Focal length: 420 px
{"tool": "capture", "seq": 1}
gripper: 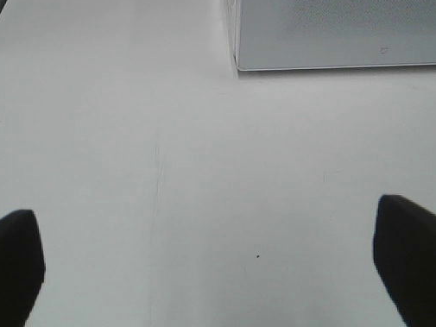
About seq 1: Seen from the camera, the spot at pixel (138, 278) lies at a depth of 38.1 centimetres.
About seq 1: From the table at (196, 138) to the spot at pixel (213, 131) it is 2.2 centimetres.
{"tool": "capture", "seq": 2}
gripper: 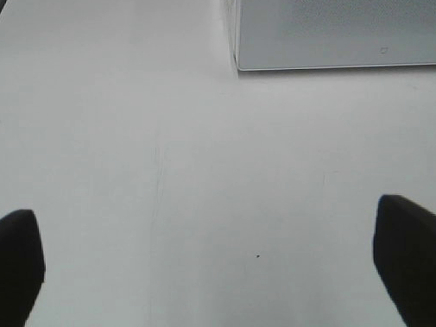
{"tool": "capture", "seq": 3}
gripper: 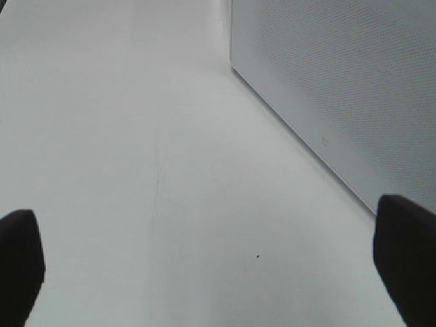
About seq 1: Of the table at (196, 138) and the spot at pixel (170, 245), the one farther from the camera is the table at (196, 138).
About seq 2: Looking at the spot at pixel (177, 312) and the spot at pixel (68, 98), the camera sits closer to the spot at pixel (177, 312).
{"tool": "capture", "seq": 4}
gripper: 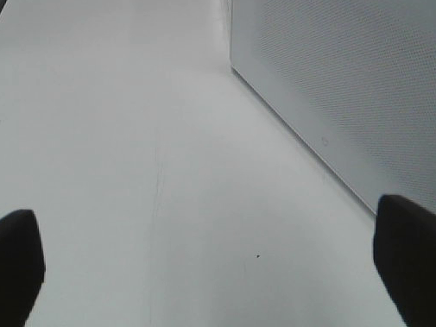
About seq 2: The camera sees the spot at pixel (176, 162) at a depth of 45.6 centimetres.
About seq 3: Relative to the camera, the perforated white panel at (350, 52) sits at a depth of 34.2 centimetres.
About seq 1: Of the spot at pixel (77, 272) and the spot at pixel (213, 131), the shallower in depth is the spot at pixel (77, 272).
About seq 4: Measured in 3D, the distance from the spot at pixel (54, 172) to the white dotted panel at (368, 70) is 32.3 centimetres.
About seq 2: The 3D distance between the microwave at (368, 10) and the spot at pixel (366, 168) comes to 17.5 centimetres.
